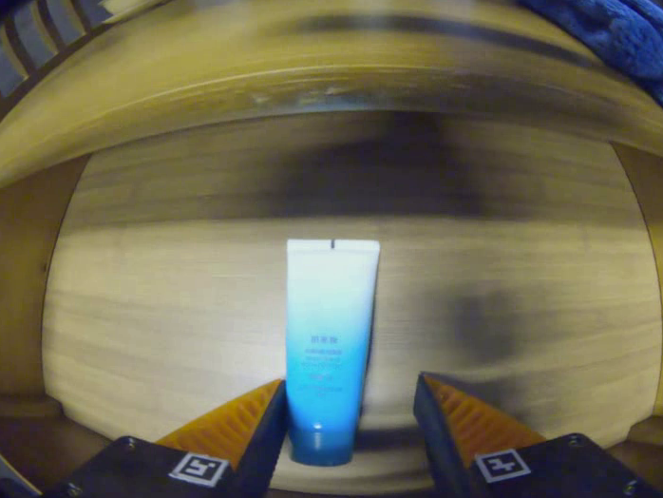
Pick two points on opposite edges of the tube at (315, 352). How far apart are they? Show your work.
Actual span ≈ 3.6 cm
Opposite edges: (286, 352), (369, 353)
Span in the image = √((369 - 286)² + (353 - 352)²) = 83 px
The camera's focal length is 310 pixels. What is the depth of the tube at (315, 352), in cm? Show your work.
Depth = focal length · actual span / span in the image = 310 · 3.6 / 83 = 13.4 cm
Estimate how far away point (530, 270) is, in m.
0.159
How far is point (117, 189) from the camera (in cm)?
18.8
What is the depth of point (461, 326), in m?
0.152
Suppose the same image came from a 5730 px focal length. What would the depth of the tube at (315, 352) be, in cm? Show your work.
Depth = focal length · actual span / span in the image = 5730 · 3.6 / 83 = 248.5 cm
